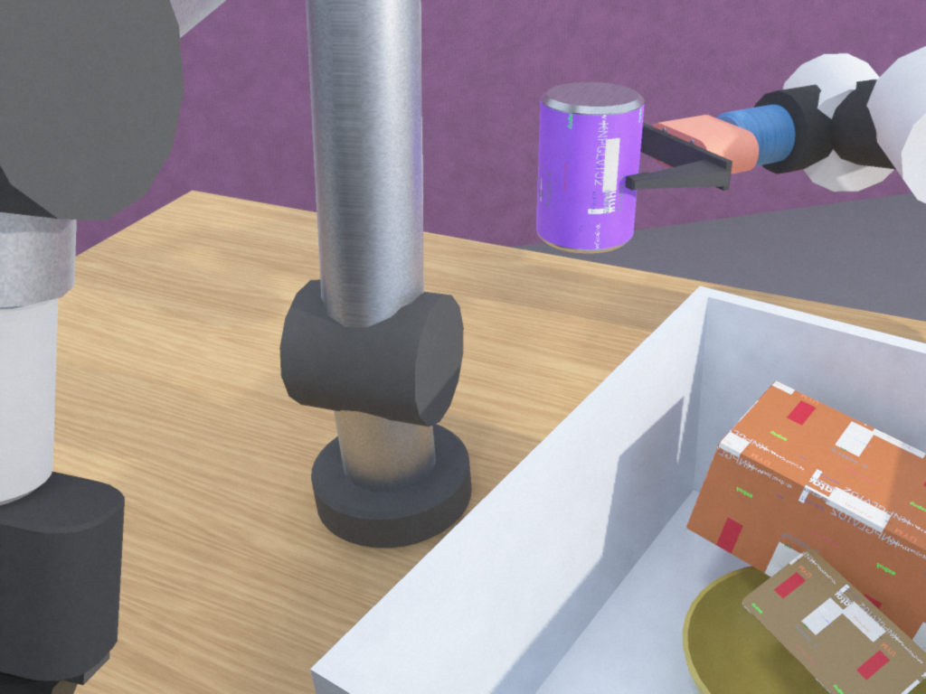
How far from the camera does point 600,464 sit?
0.583 metres

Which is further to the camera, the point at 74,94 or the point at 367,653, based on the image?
the point at 367,653

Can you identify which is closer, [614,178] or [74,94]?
[74,94]

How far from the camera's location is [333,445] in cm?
76.6

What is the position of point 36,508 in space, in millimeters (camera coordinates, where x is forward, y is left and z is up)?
(330, 142, -54)

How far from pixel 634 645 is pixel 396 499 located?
194 mm

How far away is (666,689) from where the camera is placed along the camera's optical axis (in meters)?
0.595

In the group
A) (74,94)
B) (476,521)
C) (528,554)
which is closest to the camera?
(74,94)

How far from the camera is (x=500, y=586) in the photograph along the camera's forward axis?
20.41 inches

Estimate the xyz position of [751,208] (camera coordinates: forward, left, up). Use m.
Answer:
(3.172, -0.923, 0.445)

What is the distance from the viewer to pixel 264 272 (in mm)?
1099

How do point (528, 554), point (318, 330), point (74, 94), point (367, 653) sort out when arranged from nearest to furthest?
1. point (74, 94)
2. point (367, 653)
3. point (528, 554)
4. point (318, 330)

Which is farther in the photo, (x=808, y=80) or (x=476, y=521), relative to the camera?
(x=808, y=80)

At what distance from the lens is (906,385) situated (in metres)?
0.599

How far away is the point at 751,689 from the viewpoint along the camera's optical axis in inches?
23.07

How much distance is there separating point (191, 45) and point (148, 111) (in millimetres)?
2502

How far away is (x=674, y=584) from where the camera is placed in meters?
0.665

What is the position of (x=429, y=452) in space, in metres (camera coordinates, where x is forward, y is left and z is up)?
(0.723, 0.025, -0.077)

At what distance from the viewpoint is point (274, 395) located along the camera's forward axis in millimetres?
892

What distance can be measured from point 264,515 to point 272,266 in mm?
422

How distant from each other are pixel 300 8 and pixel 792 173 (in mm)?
1597

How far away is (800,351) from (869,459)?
0.287ft

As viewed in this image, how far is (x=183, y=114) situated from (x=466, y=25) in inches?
32.09
